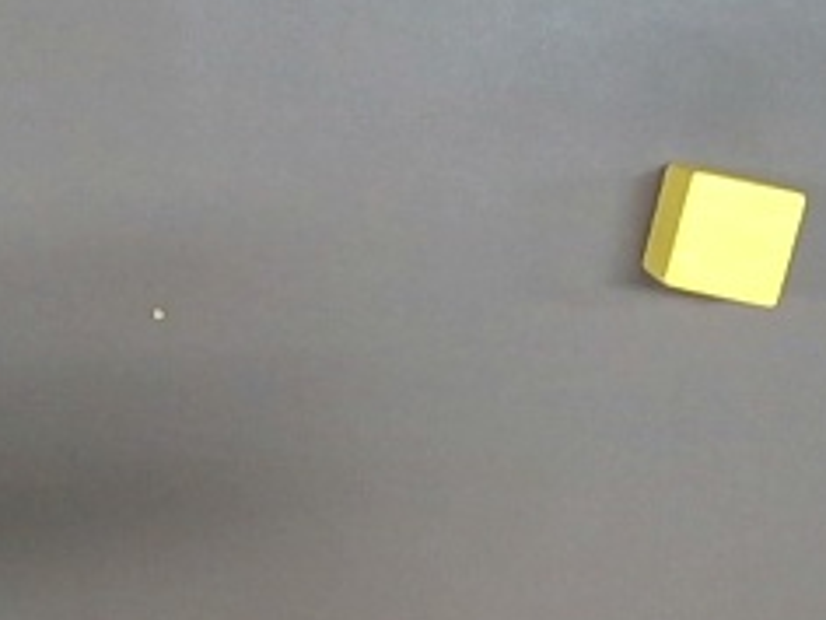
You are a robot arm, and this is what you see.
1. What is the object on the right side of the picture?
A yellow block
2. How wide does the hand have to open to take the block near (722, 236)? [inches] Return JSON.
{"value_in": 2.5}
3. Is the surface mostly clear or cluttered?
The surface is mostly clear.
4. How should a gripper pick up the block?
Line the jaws up with two opposite flat sides of the block and close them gently.
